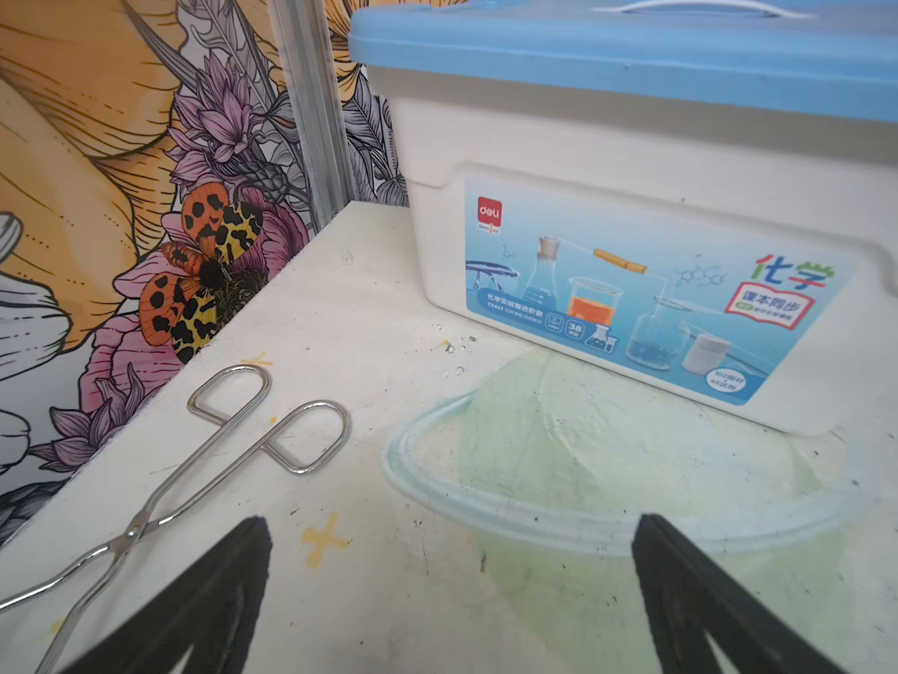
**In the gripper frame, how far must I translate up or down so I'm aligned with the blue lid at (636, 54)?**
up: 10.8 centimeters

**How far ahead of your fingertips is the blue lid at (636, 54), counting only the way the gripper faces?**
9.6 centimeters

**Give the lateral move that would center the gripper on the blue lid at (636, 54).**
right: 6.3 centimeters

